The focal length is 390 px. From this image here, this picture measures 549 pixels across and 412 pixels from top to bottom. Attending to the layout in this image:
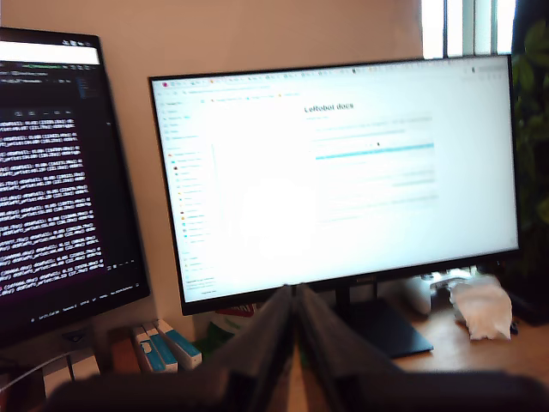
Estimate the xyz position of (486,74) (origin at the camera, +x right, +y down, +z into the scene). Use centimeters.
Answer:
(30.5, -21.1, 58.9)

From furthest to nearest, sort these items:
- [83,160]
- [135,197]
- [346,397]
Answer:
[135,197]
[83,160]
[346,397]

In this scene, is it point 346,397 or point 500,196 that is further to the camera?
point 500,196

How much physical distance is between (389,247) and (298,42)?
14.68 inches

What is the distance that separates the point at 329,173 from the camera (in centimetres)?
55.7

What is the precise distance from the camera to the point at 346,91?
1.807 ft

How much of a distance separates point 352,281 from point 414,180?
0.18 meters

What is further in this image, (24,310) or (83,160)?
(83,160)

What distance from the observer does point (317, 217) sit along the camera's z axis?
0.56 meters

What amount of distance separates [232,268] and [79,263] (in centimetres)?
20.0

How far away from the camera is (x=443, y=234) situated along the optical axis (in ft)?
1.98

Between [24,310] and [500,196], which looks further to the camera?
[500,196]

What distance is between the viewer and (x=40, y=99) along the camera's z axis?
1.587 feet

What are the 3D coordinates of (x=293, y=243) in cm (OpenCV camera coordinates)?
(1.4, 4.2, 55.9)

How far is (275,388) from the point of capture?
0.317 feet

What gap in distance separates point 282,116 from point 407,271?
0.30m

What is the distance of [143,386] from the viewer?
0.183ft

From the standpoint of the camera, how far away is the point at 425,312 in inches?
27.30

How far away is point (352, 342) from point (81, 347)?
620 millimetres

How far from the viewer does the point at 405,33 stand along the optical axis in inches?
28.13

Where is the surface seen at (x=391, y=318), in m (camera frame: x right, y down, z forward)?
(0.189, 0.183, 0.683)

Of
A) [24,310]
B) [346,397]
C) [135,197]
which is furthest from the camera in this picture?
[135,197]
